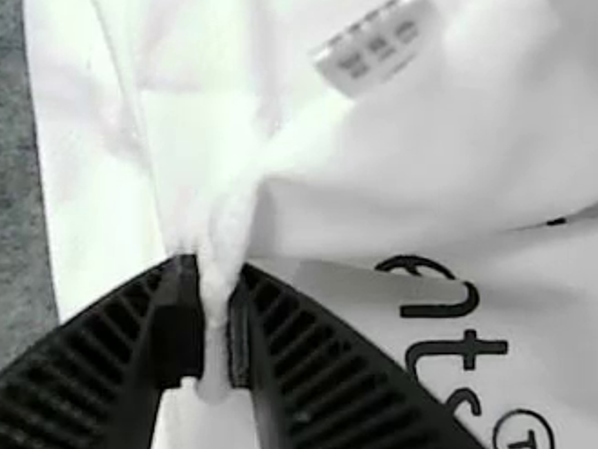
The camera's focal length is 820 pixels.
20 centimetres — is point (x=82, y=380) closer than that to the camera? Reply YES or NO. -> YES.
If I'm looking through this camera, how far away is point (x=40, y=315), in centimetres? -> ~15.0 centimetres.
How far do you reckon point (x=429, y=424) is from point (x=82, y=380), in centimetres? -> ~4.2 centimetres.
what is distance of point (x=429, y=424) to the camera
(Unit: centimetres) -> ~9.7 centimetres.
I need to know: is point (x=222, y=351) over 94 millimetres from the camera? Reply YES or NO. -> YES.
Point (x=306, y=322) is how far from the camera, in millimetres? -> ~117 millimetres.
